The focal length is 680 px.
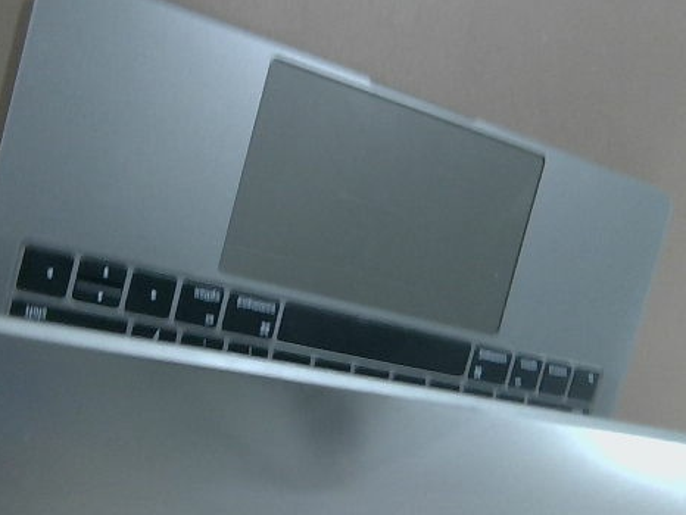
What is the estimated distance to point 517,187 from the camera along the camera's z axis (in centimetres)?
31.4

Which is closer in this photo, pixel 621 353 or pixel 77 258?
pixel 77 258

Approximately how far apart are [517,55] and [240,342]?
17.8 cm

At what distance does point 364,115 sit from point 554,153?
0.097m

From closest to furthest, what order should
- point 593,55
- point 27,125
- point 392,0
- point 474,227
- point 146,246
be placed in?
point 27,125 → point 146,246 → point 392,0 → point 474,227 → point 593,55

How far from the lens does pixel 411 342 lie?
0.302 metres

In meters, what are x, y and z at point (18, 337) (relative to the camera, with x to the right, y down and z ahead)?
(-0.053, 0.013, 0.109)

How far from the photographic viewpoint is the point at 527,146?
1.030ft

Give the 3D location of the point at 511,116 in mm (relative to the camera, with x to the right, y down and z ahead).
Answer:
(77, -64, 318)

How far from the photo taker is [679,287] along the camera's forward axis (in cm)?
37.6

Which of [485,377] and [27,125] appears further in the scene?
[485,377]

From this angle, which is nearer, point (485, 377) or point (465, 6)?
point (465, 6)

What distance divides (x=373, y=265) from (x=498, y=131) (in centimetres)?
8.3

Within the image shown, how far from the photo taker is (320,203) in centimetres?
27.6

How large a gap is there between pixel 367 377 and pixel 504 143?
0.392ft

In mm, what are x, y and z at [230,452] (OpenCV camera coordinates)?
(-26, 44, 154)

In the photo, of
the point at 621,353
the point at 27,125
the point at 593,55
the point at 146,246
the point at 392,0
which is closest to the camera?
the point at 27,125

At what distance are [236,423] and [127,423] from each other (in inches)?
0.89

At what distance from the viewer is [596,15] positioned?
1.080 ft

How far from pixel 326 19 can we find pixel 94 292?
5.52 inches

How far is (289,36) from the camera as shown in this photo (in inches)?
10.66

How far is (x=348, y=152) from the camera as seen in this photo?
27.9cm

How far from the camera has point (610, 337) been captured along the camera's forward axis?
35.0 cm
